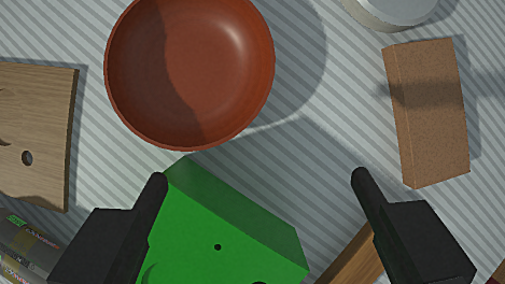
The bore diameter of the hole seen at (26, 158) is 0.6 inches.
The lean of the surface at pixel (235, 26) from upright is 52 deg.
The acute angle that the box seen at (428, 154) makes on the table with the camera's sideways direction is 78 deg.
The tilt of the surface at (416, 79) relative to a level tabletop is 0 deg.
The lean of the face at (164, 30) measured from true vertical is 64 deg.
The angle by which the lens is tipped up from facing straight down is 7 deg.
